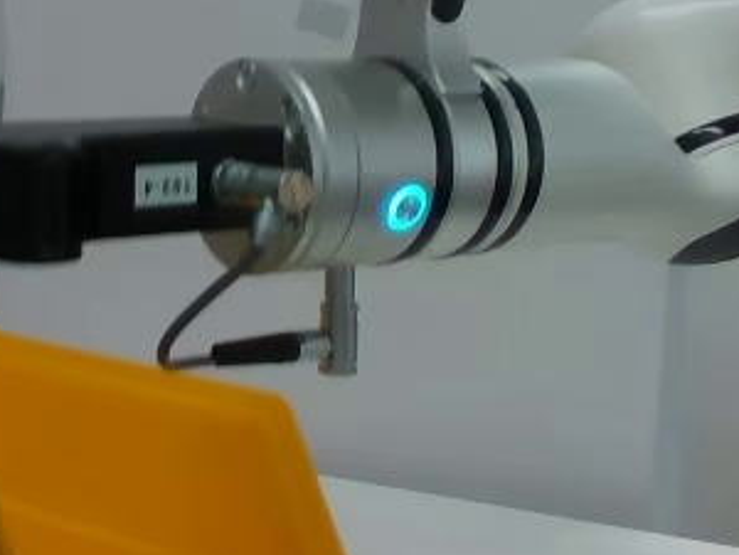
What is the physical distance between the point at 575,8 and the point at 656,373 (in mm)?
208

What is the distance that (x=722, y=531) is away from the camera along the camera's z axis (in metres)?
2.46

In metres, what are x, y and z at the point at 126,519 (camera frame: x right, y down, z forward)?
(-0.086, 0.086, 0.533)

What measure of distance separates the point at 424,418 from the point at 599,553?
0.15m

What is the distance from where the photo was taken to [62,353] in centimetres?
55.6

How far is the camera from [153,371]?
0.54 m

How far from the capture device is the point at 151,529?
1.728 ft

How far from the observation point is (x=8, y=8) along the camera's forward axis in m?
0.91

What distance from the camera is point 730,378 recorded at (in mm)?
2424

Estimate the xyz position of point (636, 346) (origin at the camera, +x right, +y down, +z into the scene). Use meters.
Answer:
(0.148, 0.038, 0.861)

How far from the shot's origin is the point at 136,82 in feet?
2.95

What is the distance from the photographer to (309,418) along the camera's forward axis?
2.958 feet

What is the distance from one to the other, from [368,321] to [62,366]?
1.165 ft

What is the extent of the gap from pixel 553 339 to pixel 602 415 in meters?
0.05

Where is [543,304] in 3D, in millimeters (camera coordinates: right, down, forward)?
(98, 15, 868)

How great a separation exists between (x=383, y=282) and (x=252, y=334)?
3.37 inches

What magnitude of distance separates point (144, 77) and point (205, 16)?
0.05m

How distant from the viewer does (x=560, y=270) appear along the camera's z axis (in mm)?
864
